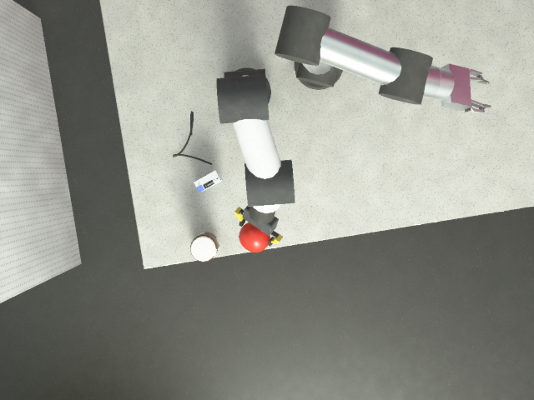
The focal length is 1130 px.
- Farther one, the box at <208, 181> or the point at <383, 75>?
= box at <208, 181>
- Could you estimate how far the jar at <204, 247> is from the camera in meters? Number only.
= 2.86
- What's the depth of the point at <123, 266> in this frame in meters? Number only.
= 3.96
